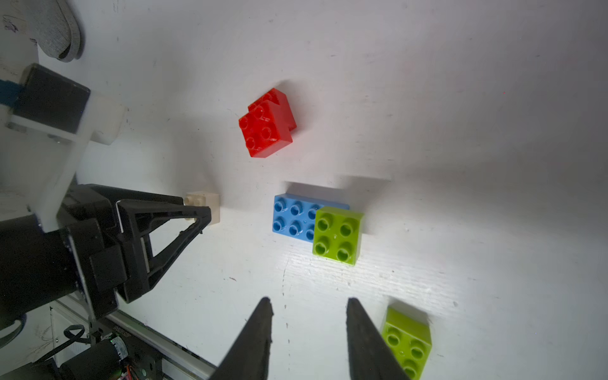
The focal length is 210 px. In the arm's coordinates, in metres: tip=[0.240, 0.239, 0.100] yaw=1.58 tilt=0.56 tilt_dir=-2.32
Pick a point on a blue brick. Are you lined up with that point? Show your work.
Blue brick: pixel (294, 215)
Going straight down, the gripper lands at: (338, 261)
Offset right in the picture ≈ -0.041 m
Offset up in the picture ≈ 0.023 m
Picture right, in the arm's axes = (cos(yaw), sin(yaw)) = (cos(1.58), sin(1.58)) = (-0.009, 1.000)
Picture up, in the arm's axes = (-sin(yaw), cos(yaw)) = (-1.000, -0.009)
Move = offset right × picture right + offset up × picture up = -0.041 × (-0.009, 1.000) + 0.023 × (-1.000, -0.009) = (-0.023, -0.041) m
New position = tip + move = (0.240, 0.239) + (-0.023, -0.041) = (0.217, 0.198) m
Distance to move = √((-0.023)² + (-0.041)²) = 0.047 m
Lined up (within 0.02 m)? 0.047 ≥ 0.02, so no
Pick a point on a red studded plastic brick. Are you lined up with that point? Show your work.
Red studded plastic brick: pixel (267, 124)
Going straight down, the gripper lands at: (338, 261)
Offset right in the picture ≈ -0.058 m
Offset up in the picture ≈ 0.091 m
Picture right, in the arm's axes = (cos(yaw), sin(yaw)) = (cos(1.58), sin(1.58)) = (-0.009, 1.000)
Picture up, in the arm's axes = (-sin(yaw), cos(yaw)) = (-1.000, -0.009)
Move = offset right × picture right + offset up × picture up = -0.058 × (-0.009, 1.000) + 0.091 × (-1.000, -0.009) = (-0.090, -0.059) m
New position = tip + move = (0.240, 0.239) + (-0.090, -0.059) = (0.150, 0.180) m
Distance to move = √((-0.090)² + (-0.059)²) = 0.108 m
Lined up (within 0.02 m)? 0.108 ≥ 0.02, so no
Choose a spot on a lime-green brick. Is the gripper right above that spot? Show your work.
Lime-green brick: pixel (336, 243)
Going straight down, the gripper lands at: (338, 261)
Offset right in the picture ≈ -0.002 m
Offset up in the picture ≈ 0.011 m
Picture right, in the arm's axes = (cos(yaw), sin(yaw)) = (cos(1.58), sin(1.58)) = (-0.009, 1.000)
Picture up, in the arm's axes = (-sin(yaw), cos(yaw)) = (-1.000, -0.009)
Move = offset right × picture right + offset up × picture up = -0.002 × (-0.009, 1.000) + 0.011 × (-1.000, -0.009) = (-0.011, -0.002) m
New position = tip + move = (0.240, 0.239) + (-0.011, -0.002) = (0.229, 0.237) m
Distance to move = √((-0.011)² + (-0.002)²) = 0.011 m
Lined up (within 0.02 m)? 0.011 < 0.02, so yes
